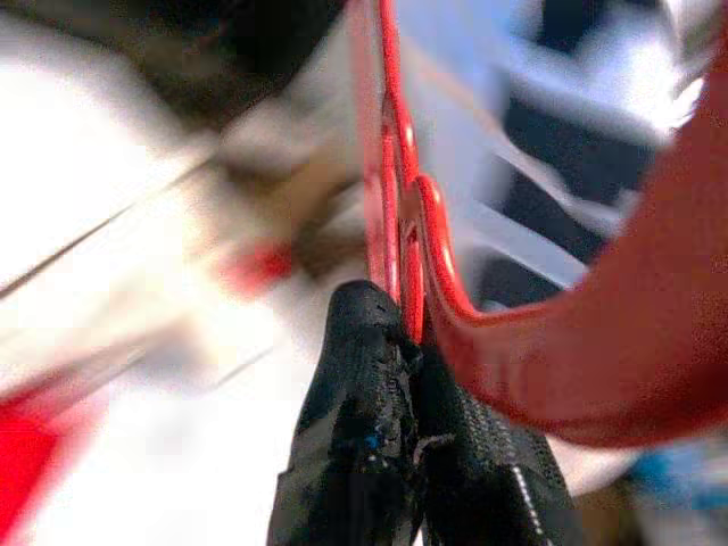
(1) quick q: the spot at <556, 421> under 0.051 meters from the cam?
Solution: no
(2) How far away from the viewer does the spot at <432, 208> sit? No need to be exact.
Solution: 0.09 meters
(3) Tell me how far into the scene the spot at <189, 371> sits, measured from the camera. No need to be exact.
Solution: 0.44 meters
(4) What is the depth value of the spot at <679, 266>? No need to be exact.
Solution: 0.06 meters
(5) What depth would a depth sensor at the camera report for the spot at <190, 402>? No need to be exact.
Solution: 0.42 meters
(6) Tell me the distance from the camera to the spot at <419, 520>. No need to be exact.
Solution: 0.06 meters
